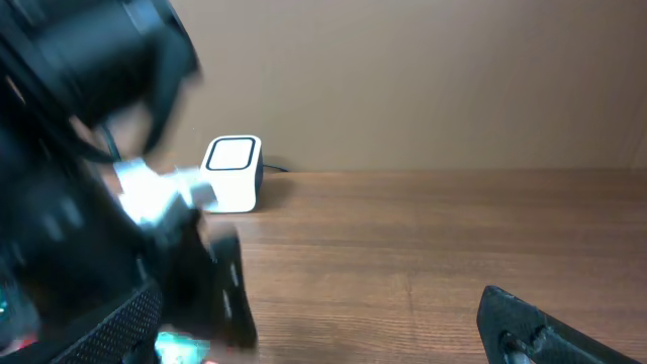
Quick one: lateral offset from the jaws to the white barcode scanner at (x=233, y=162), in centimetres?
left: 14.0 cm
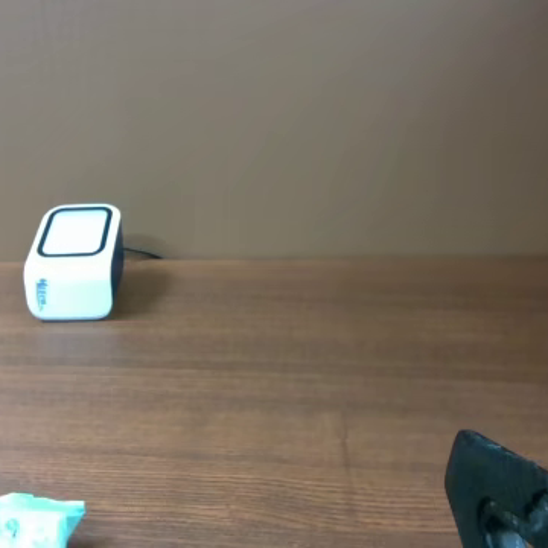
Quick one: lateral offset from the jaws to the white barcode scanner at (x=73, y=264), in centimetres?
left: 13.9 cm
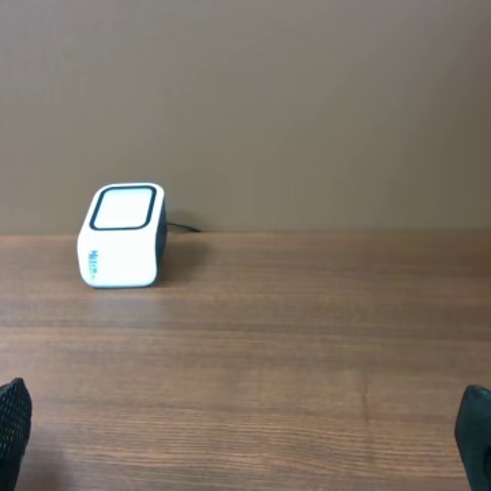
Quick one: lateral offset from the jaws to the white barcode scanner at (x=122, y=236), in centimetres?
left: 13.9 cm
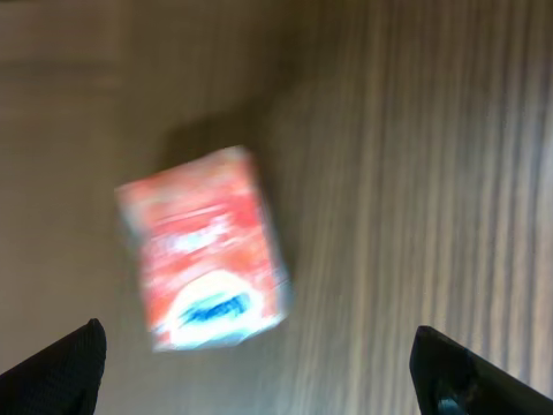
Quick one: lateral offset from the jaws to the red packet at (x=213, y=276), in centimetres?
left: 1.8 cm
